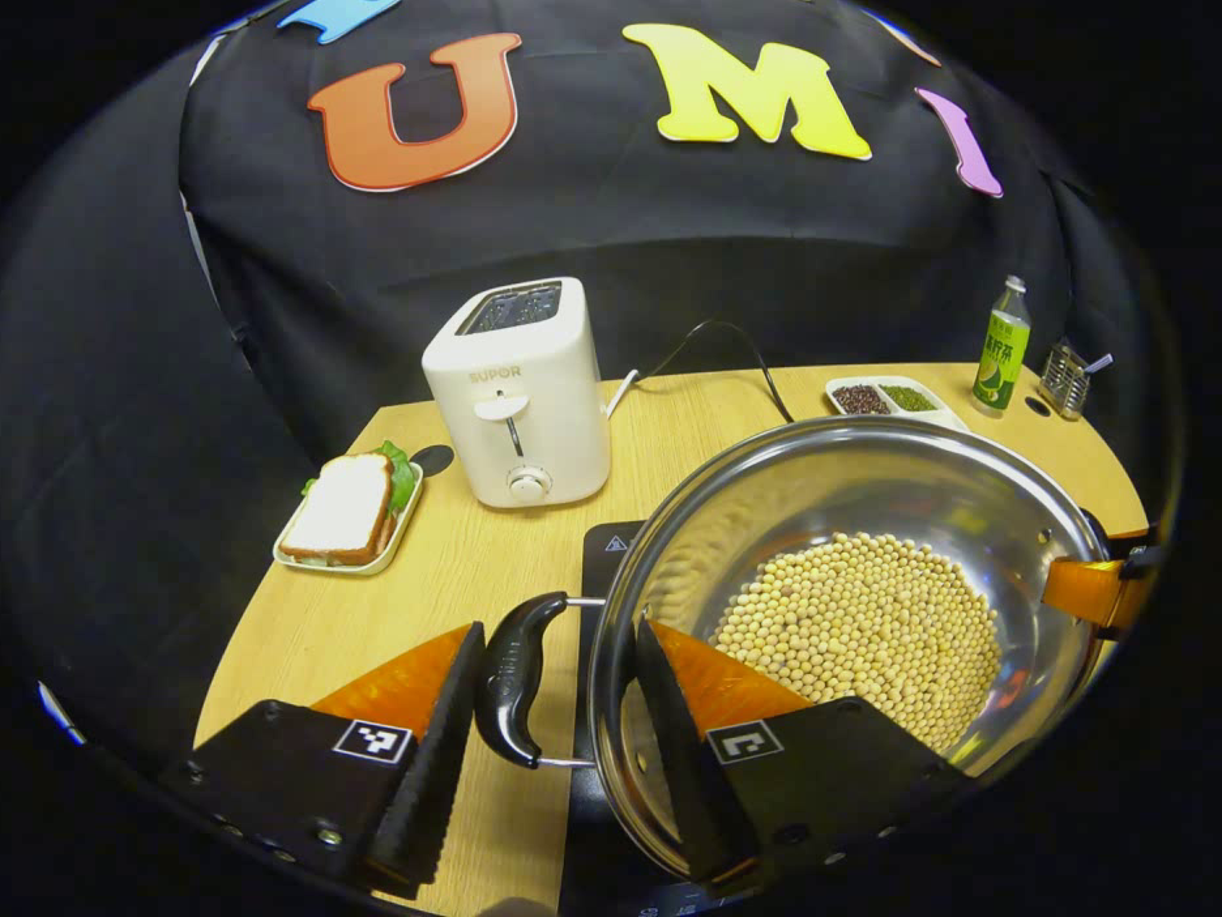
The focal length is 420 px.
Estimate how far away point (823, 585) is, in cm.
18.1
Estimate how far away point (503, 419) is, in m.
0.279
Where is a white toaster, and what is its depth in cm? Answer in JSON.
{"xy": [508, 359], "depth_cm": 25.4}
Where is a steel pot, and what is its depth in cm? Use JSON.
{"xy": [821, 477], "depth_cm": 19.2}
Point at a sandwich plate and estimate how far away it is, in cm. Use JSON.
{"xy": [306, 566], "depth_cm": 28.8}
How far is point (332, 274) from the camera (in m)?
0.457
